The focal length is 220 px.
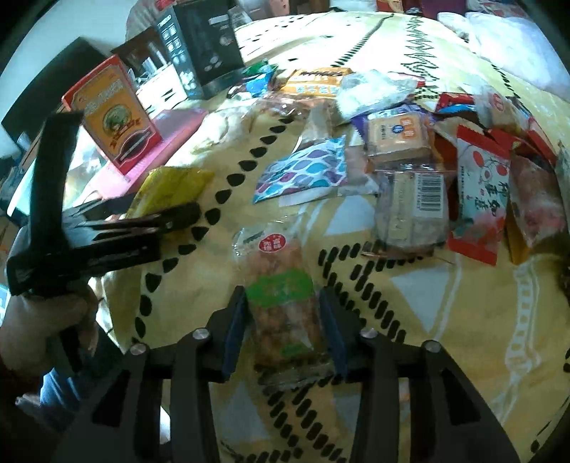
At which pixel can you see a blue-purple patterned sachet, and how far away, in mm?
(303, 171), 133 mm

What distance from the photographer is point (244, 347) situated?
10.4cm

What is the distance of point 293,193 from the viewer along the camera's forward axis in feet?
0.473

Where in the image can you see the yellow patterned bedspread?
(410, 303)

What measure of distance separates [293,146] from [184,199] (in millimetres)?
103

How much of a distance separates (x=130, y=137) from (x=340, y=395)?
0.312 m

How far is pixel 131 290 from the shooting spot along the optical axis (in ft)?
0.471

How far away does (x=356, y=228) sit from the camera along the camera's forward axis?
0.125 meters

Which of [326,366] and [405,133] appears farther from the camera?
[405,133]

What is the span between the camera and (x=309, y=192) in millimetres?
139

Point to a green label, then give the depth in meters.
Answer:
(281, 296), 0.100 meters

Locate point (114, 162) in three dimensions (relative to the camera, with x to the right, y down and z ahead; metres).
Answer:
(-0.207, -0.092, 0.195)

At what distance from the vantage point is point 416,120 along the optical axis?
0.111 metres

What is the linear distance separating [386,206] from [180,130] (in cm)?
25.7

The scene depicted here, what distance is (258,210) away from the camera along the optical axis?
150mm

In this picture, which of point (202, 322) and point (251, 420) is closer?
point (251, 420)

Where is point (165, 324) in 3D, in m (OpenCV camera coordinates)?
(-0.077, 0.057, 0.119)

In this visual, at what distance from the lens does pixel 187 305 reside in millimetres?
124

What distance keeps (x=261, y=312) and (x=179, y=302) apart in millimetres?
64

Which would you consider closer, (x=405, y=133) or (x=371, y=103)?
(x=405, y=133)
